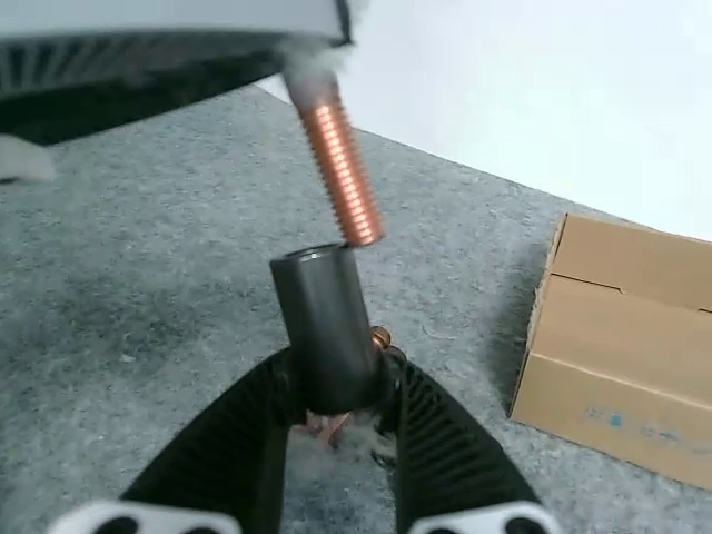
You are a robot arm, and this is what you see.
i need the depth for the dark sleeve seen at (324, 323)
I need it in cm. Just the number.
10.8
Determine the distance from point (60, 207) to the dark sleeve seen at (324, 323). I need it in cm. Just the number.
41.8
need distance point (643, 166) to point (81, 42)
I need it in cm. Just the number.
44.8
For my depth test, please say which of point (518, 323) and point (643, 166) is the farther object.
point (643, 166)
Identify the one closer to the camera: point (215, 245) or point (189, 446).
point (189, 446)
